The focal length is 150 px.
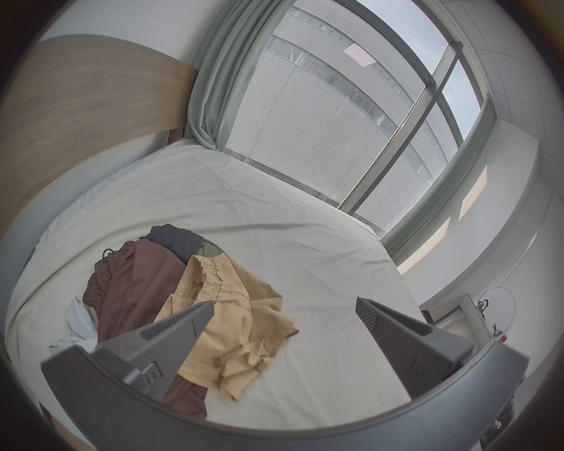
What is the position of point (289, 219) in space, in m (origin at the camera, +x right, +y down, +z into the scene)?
(0.037, -0.031, 0.772)

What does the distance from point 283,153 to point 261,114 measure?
349mm

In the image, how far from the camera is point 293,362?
0.961 ft

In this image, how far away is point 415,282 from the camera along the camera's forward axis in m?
1.449

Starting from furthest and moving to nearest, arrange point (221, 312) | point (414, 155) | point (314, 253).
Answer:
point (414, 155) → point (314, 253) → point (221, 312)

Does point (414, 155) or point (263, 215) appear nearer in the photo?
point (263, 215)

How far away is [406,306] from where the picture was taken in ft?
2.417

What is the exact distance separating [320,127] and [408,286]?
208.0cm

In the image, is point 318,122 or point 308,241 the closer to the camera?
point 308,241

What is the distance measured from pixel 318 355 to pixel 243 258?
1.172 feet

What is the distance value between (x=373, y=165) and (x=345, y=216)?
1.917ft

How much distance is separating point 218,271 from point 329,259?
548 millimetres

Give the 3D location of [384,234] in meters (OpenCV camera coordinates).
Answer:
(1.310, 0.110, 1.711)

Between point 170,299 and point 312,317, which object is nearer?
point 170,299

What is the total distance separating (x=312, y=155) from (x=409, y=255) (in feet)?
5.990

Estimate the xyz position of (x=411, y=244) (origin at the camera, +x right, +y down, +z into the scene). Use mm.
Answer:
(1757, 254, 1673)

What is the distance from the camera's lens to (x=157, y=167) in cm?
53.4

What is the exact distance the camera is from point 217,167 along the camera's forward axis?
0.804 m

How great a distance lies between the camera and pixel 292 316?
1.287 ft

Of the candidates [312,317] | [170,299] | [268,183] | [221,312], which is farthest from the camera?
[268,183]

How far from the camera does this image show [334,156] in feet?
4.072

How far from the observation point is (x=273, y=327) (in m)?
0.290

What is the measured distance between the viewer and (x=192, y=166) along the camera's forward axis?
2.222 feet
